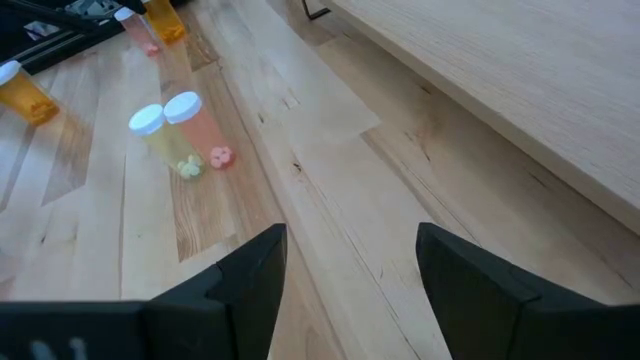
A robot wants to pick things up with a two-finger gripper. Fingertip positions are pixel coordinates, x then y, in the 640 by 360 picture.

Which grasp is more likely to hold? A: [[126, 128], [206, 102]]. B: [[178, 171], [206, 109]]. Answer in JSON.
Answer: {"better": "B", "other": "misses"}

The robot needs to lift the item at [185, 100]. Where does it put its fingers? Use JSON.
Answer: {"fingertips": [[143, 168], [232, 117]]}

